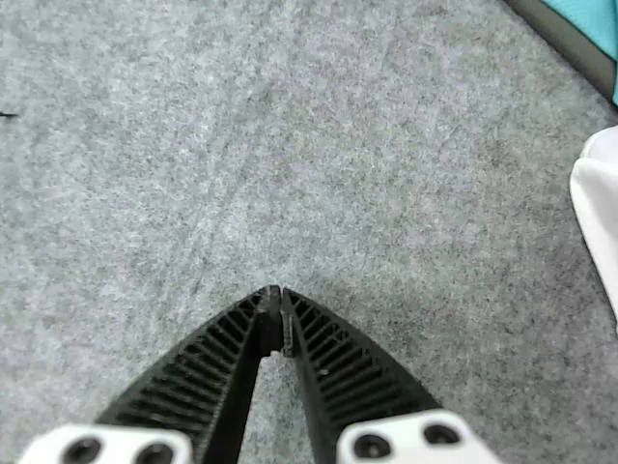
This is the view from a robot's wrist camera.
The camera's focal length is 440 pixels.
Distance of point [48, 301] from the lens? Somewhere near 0.138 metres.
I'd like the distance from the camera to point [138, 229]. That's 0.139 metres.
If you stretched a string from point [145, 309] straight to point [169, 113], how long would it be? It's about 0.063 metres.
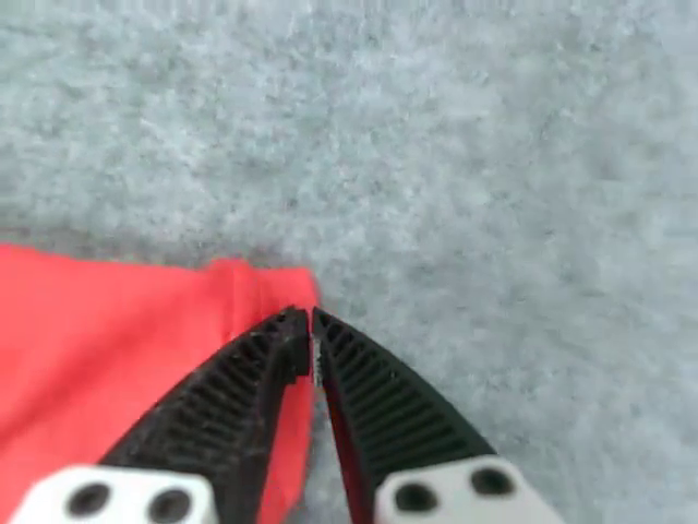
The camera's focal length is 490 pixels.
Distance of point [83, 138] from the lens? Somewhere near 0.124 metres.
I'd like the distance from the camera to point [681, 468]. That's 0.173 metres.
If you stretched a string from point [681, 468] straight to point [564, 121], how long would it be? It's about 0.128 metres.
